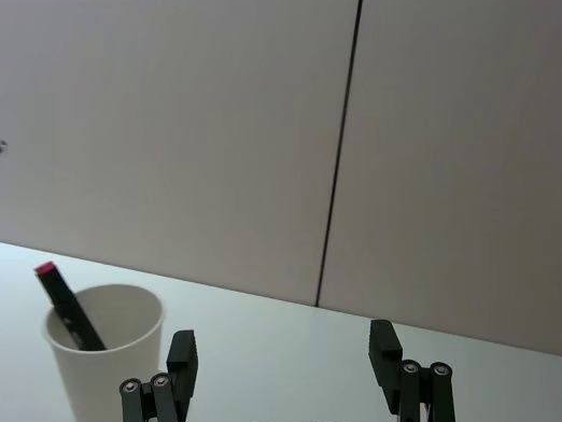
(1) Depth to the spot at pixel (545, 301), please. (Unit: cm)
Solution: approx. 46.9 centimetres
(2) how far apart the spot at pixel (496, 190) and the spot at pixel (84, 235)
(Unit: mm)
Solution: approx. 521 millimetres
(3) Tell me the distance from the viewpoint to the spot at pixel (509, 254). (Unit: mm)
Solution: approx. 458 millimetres
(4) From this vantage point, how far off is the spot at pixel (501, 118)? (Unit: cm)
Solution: approx. 40.8 centimetres
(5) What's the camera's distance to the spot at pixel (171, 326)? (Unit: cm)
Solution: approx. 48.9 centimetres
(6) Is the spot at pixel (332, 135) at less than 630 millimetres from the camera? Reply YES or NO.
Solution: YES
